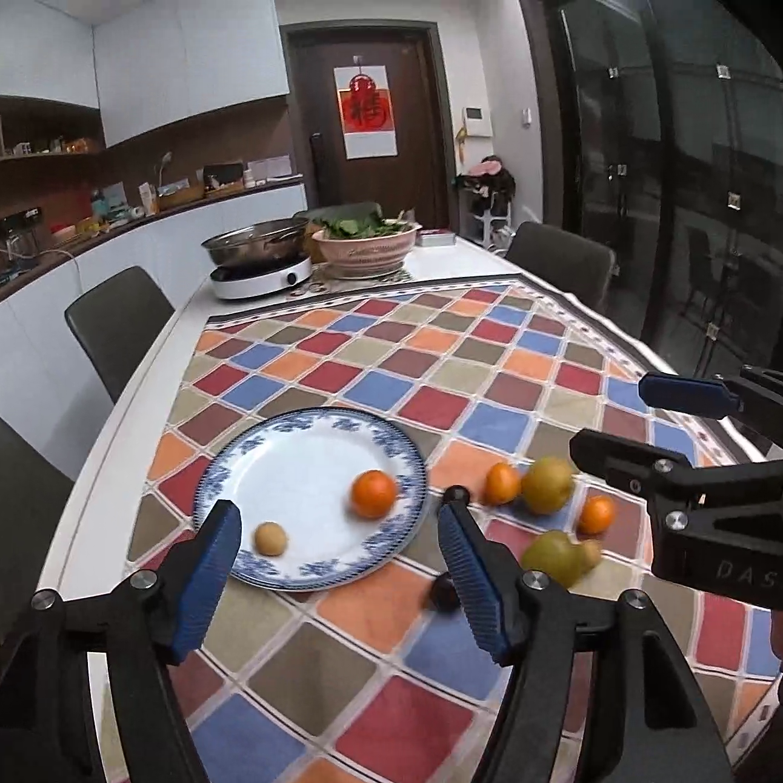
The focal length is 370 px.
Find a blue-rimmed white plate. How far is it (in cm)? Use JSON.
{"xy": [283, 449], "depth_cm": 38.9}
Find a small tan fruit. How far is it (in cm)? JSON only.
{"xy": [269, 537], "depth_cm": 27.9}
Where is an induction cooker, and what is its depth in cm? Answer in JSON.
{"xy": [263, 274], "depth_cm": 76.3}
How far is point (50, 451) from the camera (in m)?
0.841
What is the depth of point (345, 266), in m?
0.801
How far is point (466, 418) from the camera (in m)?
0.398
